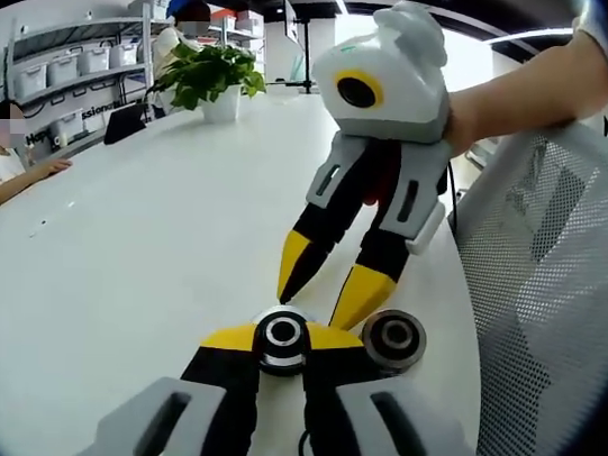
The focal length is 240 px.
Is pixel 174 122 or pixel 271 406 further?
pixel 174 122

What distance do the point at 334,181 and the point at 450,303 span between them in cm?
13.6

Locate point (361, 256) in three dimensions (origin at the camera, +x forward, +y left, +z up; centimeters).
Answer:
(12.8, -3.2, -1.6)

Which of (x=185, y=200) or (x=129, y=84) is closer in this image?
(x=185, y=200)

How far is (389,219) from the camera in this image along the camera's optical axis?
0.411ft

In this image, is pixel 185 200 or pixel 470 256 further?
pixel 185 200

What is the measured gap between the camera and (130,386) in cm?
9.4

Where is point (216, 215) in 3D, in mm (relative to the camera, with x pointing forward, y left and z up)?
(255, 99, 14)

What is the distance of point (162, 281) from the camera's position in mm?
172

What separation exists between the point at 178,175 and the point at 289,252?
0.294 metres

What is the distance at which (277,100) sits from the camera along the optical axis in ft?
4.071

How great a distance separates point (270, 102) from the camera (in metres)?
1.138

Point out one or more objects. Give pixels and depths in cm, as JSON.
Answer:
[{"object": "table", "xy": [127, 248], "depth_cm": 20.0}, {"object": "metal wheel", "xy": [281, 331], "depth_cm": 12.6}]

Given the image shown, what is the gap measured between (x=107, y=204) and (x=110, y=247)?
0.129 meters

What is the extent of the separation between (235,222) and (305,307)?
12.5 cm

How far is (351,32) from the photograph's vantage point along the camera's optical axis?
400.9 cm

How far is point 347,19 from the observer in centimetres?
384.0

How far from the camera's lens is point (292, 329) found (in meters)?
0.127
